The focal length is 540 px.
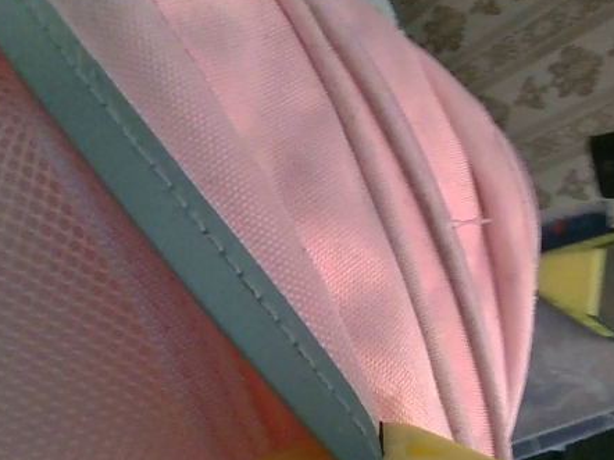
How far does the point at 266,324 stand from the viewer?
67 mm

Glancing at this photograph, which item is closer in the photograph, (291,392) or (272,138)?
(291,392)

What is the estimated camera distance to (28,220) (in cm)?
8.3

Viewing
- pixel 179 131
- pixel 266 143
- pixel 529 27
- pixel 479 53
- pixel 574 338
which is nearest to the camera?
pixel 179 131

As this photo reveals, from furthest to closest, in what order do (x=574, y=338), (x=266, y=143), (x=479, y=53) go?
(x=479, y=53), (x=574, y=338), (x=266, y=143)

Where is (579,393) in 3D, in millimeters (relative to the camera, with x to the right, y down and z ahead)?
(152, 91, 283)

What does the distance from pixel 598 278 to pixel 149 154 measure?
25.4cm

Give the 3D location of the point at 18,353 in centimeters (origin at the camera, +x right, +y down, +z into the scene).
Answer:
(-4.2, 1.8, 8.4)

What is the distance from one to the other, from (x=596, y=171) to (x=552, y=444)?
0.165 metres

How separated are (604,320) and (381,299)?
0.207m

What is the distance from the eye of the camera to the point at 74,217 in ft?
0.270

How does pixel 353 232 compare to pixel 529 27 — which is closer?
pixel 353 232

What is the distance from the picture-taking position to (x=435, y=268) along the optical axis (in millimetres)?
128

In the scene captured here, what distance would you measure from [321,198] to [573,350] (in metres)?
0.237

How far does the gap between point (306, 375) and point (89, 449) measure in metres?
0.041

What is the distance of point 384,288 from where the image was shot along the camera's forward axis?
0.113m

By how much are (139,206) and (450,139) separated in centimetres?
11.4

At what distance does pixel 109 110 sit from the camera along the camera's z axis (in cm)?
6.9

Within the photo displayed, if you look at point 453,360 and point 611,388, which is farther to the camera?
point 611,388

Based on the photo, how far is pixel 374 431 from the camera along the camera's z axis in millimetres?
74

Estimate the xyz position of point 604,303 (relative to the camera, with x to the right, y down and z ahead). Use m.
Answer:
(0.153, 0.038, 0.261)

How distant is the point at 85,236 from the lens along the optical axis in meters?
0.083

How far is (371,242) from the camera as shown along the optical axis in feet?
0.377
